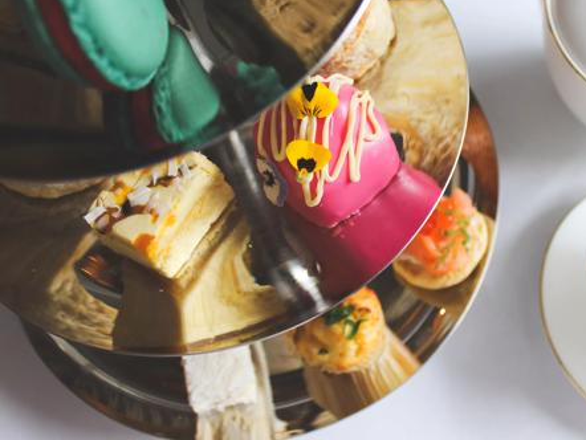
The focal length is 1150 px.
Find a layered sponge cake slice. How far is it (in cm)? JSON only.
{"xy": [161, 211], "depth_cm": 39.4}
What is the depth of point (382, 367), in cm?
41.5
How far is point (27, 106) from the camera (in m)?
0.287
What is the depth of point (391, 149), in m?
0.404
